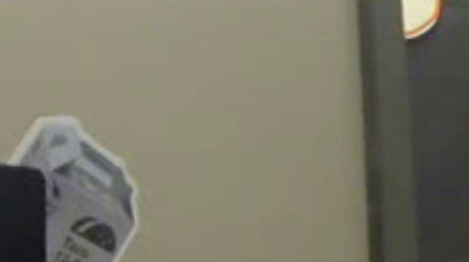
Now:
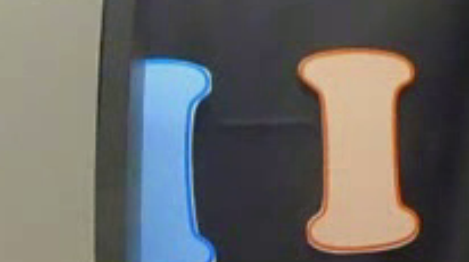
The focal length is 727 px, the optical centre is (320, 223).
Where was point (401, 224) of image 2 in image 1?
out of view
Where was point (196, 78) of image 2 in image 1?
hidden
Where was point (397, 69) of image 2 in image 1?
out of view
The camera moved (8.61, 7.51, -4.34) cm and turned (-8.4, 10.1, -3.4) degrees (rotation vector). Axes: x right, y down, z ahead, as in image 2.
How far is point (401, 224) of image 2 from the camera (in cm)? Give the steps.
Same point in image 1: out of view, so can't triangulate
Estimated depth ≈ 102.8 cm
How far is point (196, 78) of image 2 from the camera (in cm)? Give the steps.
Same point in image 1: hidden, so can't triangulate
Estimated depth ≈ 90.2 cm
